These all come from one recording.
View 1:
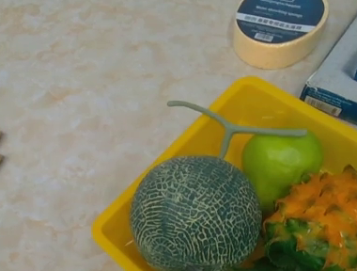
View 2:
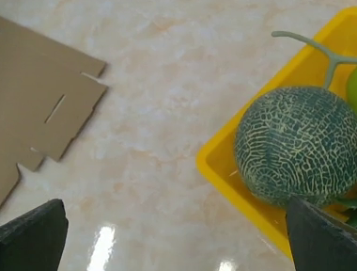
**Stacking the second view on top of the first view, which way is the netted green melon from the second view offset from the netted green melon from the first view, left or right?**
right

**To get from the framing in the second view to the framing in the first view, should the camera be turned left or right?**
right

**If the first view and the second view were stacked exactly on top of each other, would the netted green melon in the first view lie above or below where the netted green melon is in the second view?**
below

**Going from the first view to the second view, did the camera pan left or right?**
left

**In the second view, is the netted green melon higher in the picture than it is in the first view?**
yes

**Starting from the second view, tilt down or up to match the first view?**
up

